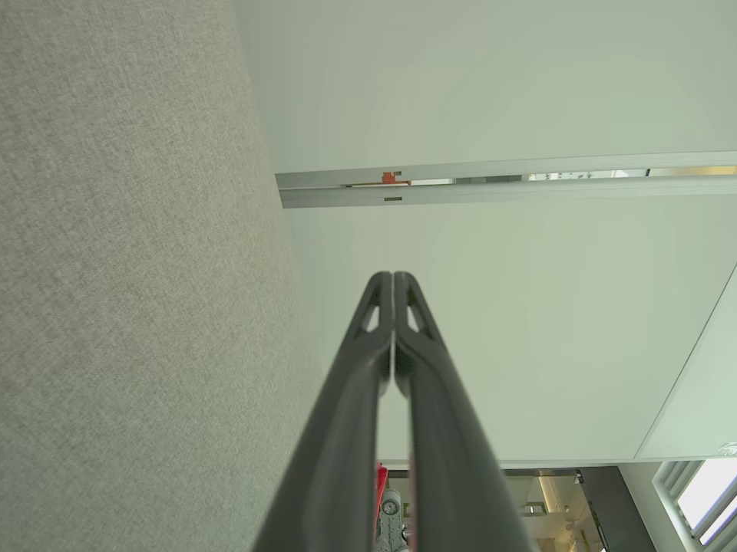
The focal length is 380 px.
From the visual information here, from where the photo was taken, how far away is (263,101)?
0.658 metres

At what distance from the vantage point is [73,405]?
0.539ft

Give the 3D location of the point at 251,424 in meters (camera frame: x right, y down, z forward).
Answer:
(-0.100, 0.127, 0.326)

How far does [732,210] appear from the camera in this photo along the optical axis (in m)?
0.696

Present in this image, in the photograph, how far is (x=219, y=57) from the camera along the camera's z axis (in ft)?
0.958

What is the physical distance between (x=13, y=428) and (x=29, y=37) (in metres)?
0.154

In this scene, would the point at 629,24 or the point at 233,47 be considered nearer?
the point at 233,47

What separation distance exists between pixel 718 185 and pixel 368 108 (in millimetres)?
681

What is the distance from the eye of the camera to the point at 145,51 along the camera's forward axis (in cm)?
20.6

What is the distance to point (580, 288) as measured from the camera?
0.827 meters

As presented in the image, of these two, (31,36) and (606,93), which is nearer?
(31,36)

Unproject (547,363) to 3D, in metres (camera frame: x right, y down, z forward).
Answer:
(0.470, 0.229, 0.967)

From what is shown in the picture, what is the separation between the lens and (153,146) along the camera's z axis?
8.35 inches

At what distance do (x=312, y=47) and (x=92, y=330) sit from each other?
0.592 m

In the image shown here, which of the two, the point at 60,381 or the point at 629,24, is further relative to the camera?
the point at 629,24

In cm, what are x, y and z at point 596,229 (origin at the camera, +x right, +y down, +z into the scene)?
(46.8, -9.6, 74.5)

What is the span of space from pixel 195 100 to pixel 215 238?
97 millimetres

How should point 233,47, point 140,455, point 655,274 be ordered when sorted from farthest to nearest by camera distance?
point 655,274, point 233,47, point 140,455

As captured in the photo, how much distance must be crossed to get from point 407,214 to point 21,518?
27.16 inches

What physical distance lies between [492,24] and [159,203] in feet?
1.933

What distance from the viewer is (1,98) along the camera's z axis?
13.2 cm

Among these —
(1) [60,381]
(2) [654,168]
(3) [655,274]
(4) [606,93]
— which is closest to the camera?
(1) [60,381]

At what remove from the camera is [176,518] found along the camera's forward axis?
23.0 centimetres
